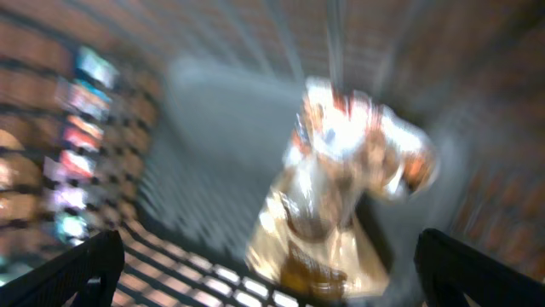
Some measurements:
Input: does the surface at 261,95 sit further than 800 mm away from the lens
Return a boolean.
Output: false
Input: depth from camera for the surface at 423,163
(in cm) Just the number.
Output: 25.6
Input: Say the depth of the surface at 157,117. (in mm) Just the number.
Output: 365
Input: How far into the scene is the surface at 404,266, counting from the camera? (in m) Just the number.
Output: 0.296
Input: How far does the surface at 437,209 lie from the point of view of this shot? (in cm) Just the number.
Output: 28.7
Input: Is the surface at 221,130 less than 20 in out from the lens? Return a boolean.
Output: true
